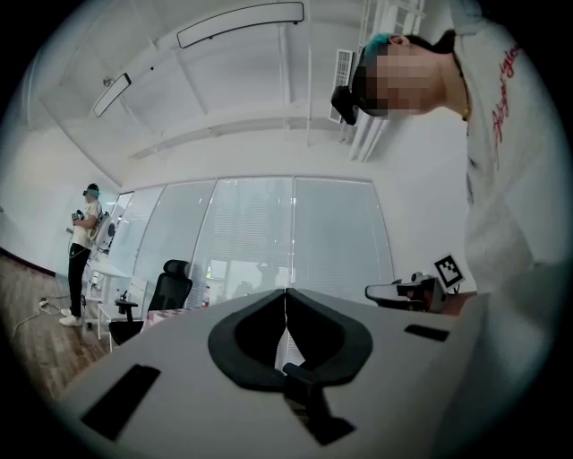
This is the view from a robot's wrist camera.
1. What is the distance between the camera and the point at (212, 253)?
Its depth is about 54.0 inches.
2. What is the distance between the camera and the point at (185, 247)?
Its depth is about 55.1 inches.
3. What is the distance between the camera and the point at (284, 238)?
Its depth is about 55.6 inches.
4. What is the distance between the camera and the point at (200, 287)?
Its depth is about 48.3 inches.
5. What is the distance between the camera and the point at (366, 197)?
Its depth is about 62.3 inches.
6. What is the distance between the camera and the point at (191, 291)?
Its depth is about 47.6 inches.
